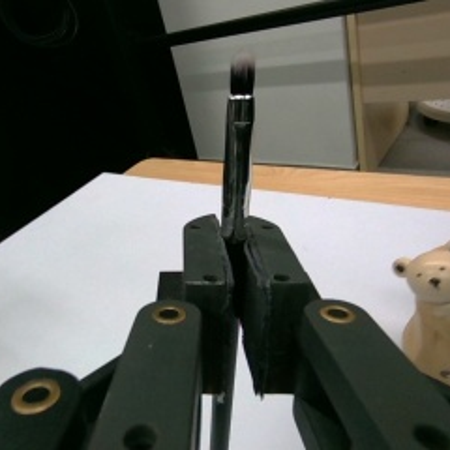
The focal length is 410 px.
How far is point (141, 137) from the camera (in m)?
1.685
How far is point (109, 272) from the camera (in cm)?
44.7
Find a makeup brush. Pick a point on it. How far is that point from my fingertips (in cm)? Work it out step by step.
Where the fingertips would meet: at (224, 248), depth: about 11.2 cm
Makeup brush: at (240, 77), depth: about 8.8 cm
Ahead = object depth - fingertip depth = 8.8 - 11.2 = -2.4 cm
Right of the fingertips: about 0.2 cm
Down from the fingertips: about -3.8 cm
Straight-line distance = sqrt(ahead^2 + right^2 + down^2) = sqrt((-2.4)^2 + 0.2^2 + (-3.8)^2) = 4.5 cm
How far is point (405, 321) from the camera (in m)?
0.288
